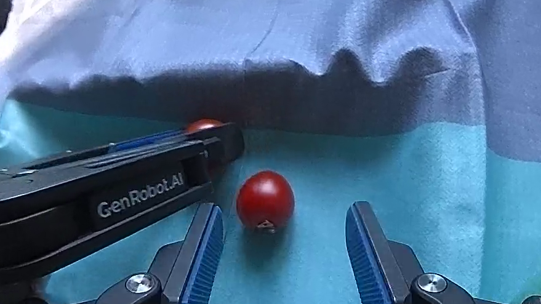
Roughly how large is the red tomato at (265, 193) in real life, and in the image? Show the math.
Real size: about 2.7 cm
Opposite edges: (265, 170), (265, 229)
Apparent size = 229 - 170 = 59 px
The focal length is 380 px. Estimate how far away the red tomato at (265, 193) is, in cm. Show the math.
Depth = focal length * real size / apparent size = 380 * 2.7 / 59 = 17.4 cm
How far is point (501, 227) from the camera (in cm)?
15.6
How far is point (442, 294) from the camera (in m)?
0.072
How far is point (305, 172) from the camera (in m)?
0.189
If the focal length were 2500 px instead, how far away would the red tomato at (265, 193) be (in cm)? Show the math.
Depth = focal length * real size / apparent size = 2500 * 2.7 / 59 = 114.4 cm
